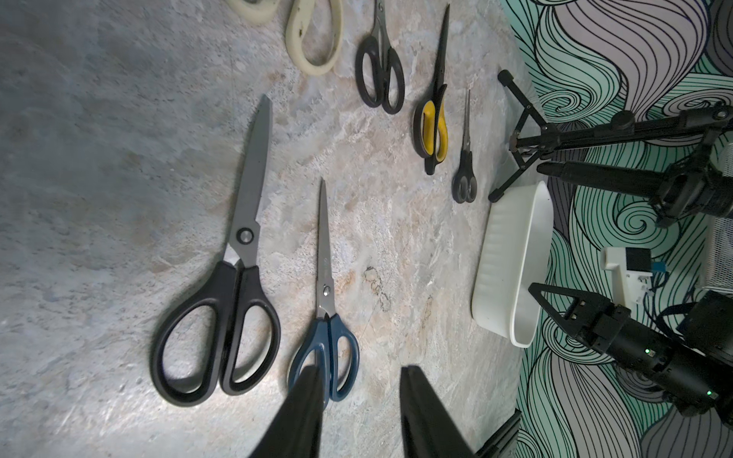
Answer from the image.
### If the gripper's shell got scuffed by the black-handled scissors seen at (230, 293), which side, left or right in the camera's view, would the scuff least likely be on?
Right

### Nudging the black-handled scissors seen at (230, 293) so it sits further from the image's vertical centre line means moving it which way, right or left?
Left

